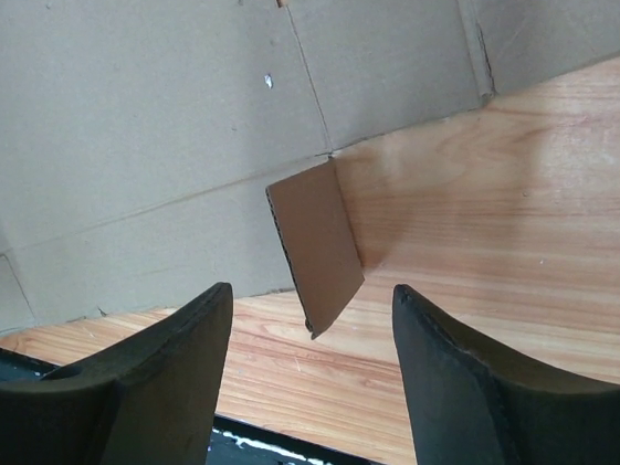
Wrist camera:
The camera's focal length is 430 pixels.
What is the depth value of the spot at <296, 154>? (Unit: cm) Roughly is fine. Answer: Close to 19 centimeters.
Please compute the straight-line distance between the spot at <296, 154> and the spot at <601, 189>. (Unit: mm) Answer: Approximately 119 millimeters.
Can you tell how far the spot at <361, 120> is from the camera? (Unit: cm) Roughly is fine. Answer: It's about 18 centimeters away.
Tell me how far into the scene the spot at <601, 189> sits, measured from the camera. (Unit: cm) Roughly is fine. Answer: The spot at <601, 189> sits about 15 centimeters away.
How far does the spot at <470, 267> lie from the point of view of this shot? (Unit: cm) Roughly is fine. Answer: Roughly 18 centimeters.
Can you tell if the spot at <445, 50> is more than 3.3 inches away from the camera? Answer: Yes.
